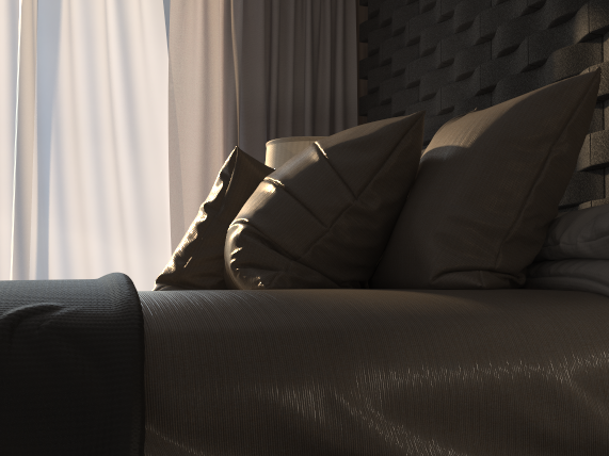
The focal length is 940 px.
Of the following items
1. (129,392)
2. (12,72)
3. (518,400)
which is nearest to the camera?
(129,392)

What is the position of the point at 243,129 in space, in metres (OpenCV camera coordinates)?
(-0.30, -0.50, 4.91)

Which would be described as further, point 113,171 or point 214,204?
point 113,171

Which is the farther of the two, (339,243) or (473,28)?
(473,28)

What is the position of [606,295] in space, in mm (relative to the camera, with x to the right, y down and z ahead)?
(567, 129, 1714)

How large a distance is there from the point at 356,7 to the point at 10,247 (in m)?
2.20

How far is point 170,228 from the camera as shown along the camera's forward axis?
4763 mm

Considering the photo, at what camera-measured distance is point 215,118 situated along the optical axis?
480cm

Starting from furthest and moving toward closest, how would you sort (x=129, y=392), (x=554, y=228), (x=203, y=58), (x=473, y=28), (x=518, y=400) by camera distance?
(x=203, y=58) → (x=473, y=28) → (x=554, y=228) → (x=518, y=400) → (x=129, y=392)

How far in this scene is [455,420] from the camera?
1.41 metres

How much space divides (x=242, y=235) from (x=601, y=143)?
3.74 ft

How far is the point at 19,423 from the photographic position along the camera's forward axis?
4.11 feet

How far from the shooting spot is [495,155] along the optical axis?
6.34 ft

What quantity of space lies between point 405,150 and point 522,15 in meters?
1.37

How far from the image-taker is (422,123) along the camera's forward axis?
2030 mm

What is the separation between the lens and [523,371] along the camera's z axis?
1437 mm

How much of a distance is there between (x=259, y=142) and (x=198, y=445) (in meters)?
3.62

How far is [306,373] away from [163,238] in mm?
3439

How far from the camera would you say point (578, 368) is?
1.46 m

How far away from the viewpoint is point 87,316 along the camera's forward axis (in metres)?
1.35

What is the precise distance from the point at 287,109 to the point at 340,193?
298 centimetres

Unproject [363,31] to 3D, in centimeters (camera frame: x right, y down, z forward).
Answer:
(31, -104, 501)

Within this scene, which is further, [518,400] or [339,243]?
[339,243]
